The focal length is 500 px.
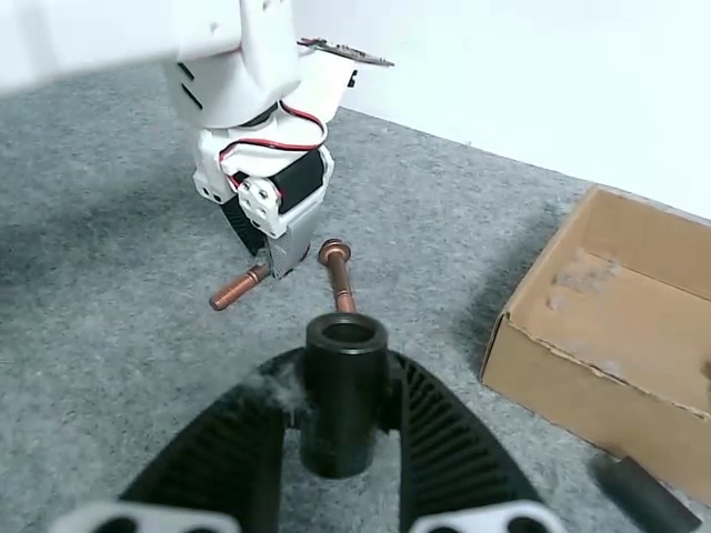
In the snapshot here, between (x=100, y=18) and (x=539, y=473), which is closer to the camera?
(x=100, y=18)

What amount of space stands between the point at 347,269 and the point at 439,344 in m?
0.082

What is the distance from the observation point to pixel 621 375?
0.270 meters

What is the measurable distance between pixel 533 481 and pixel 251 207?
18.2 centimetres

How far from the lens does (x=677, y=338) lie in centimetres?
29.6

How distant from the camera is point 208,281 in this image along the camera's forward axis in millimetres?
306

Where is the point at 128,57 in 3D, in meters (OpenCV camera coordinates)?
(-0.078, -0.068, 0.163)

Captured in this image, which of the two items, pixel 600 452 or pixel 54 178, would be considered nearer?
pixel 600 452

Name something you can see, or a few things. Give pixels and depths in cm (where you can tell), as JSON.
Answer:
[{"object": "cardboard box", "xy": [622, 333], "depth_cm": 29.6}, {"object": "upright matte black sleeve", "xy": [344, 411], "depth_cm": 11.4}, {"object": "held sleeve", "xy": [347, 388], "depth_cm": 11.2}, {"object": "white wall", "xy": [534, 78], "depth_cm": 42.8}, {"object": "wires", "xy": [290, 147]}]

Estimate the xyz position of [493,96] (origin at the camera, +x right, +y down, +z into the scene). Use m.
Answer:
(0.113, -0.154, 0.454)

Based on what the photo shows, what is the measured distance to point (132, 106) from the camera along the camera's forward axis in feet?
1.660

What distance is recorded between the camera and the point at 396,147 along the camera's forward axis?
0.475m

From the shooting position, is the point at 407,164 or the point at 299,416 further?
the point at 407,164

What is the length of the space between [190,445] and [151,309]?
218mm

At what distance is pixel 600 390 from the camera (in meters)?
0.216

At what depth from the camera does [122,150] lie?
0.430 metres

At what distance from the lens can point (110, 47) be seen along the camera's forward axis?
0.514ft

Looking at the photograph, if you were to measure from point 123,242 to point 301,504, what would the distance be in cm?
21.5
